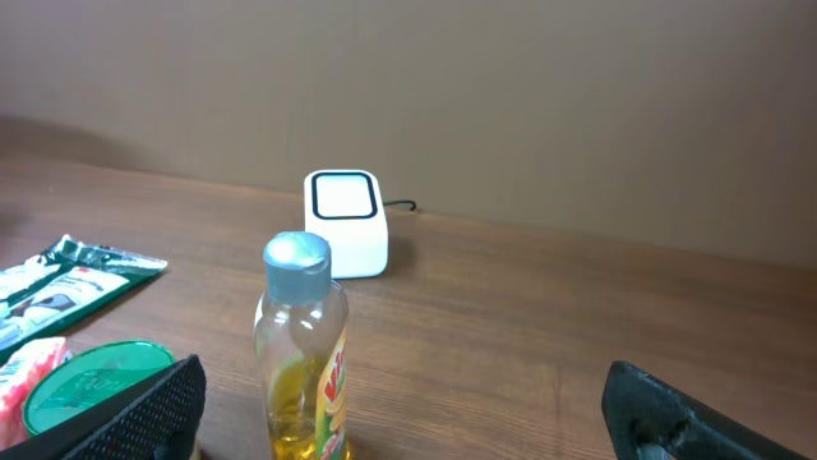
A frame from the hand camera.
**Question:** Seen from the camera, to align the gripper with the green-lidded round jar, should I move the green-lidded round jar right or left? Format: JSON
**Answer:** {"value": "right"}

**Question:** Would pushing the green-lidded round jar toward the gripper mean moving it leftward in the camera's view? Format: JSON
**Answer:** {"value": "no"}

